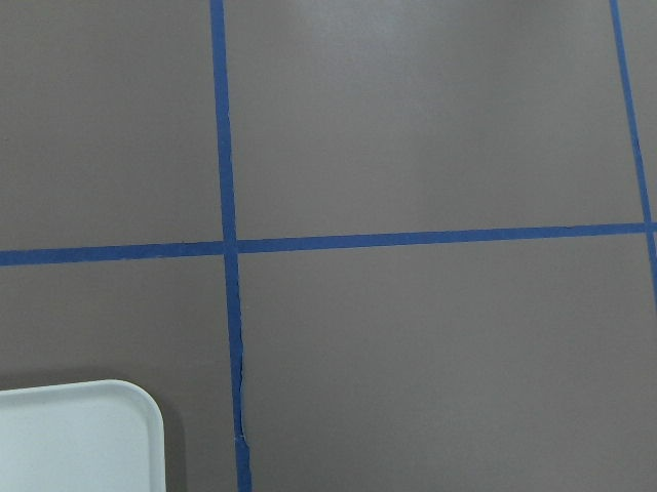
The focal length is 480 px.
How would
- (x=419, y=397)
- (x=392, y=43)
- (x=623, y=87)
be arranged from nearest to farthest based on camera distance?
(x=419, y=397), (x=392, y=43), (x=623, y=87)

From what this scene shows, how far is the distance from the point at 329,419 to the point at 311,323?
73mm

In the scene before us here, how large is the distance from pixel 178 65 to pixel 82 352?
21.5 centimetres

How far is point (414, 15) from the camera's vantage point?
1.360 feet

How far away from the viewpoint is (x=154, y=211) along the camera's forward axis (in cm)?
33.8

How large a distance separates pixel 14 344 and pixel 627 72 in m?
0.583

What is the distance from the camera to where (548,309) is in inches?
16.59

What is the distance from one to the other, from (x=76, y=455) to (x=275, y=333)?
0.493 ft

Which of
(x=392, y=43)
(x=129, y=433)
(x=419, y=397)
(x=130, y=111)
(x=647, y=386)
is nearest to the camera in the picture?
(x=129, y=433)

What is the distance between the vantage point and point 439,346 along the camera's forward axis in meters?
0.389

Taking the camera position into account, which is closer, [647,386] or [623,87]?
[647,386]

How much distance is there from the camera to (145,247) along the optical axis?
1.097 ft

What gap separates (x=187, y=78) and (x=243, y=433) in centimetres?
26.2

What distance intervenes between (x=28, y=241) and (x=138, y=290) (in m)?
0.076

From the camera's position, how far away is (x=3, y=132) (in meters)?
0.317

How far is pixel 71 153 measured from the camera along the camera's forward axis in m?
0.327

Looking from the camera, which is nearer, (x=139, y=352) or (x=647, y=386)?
(x=139, y=352)

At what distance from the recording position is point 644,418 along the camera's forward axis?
43.8 cm

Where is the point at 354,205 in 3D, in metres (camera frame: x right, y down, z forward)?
(0.020, -0.035, 0.381)

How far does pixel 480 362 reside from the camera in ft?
1.304

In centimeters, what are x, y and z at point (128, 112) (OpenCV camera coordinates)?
(-14.3, -9.8, 34.0)

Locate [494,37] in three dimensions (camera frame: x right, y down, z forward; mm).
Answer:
(151, -194, 436)

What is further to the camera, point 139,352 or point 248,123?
point 248,123
